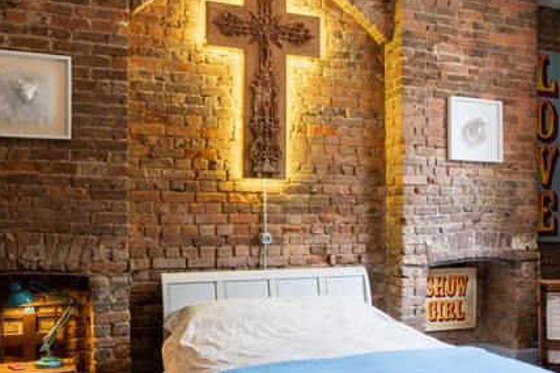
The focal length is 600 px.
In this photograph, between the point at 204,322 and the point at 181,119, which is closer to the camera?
the point at 204,322

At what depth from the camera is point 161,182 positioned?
4303 mm

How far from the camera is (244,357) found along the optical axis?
3.19 m

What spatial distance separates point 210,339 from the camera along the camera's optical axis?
3.52 m

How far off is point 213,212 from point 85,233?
0.94 metres

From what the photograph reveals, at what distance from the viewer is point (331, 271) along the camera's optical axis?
14.9ft

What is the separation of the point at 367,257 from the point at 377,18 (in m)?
1.91

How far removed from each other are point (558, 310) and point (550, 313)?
6 cm

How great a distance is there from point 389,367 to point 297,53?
8.67ft

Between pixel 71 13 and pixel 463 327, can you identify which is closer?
pixel 71 13

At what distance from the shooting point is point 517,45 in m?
5.17

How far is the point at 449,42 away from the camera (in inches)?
194

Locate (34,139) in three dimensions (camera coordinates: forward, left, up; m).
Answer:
(3.81, 1.52, 0.28)

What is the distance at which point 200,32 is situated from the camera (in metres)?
4.50

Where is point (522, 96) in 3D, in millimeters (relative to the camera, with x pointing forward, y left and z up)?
(5149, -2108, 772)

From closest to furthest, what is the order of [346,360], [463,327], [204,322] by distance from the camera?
1. [346,360]
2. [204,322]
3. [463,327]

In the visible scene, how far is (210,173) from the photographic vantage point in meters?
4.43

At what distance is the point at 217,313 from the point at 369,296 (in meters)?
1.31

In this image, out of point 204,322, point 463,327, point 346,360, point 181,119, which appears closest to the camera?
point 346,360

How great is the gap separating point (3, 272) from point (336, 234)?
94.8 inches

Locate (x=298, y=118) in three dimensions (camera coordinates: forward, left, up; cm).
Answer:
(472, -16, 52)

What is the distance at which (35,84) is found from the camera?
380 centimetres

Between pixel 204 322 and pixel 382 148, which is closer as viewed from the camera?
pixel 204 322
